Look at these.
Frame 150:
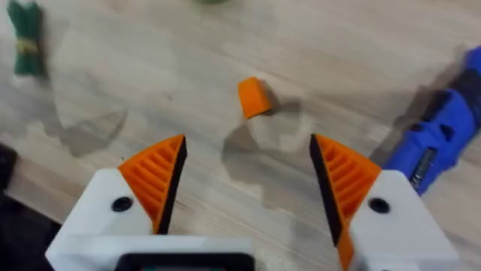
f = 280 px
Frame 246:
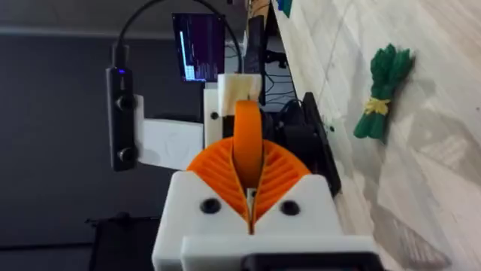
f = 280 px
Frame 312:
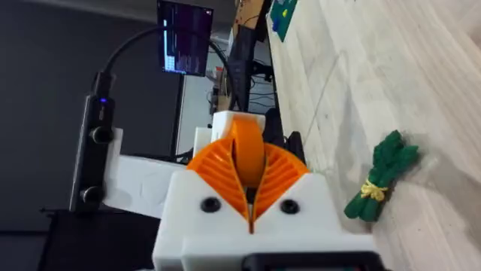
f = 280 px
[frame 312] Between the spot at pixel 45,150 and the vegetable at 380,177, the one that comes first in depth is the vegetable at 380,177.
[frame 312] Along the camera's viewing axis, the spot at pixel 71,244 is 147.0 cm out.
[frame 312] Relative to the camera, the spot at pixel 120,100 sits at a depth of 217.1 cm.
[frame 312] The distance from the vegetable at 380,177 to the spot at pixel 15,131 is 235.1 cm.
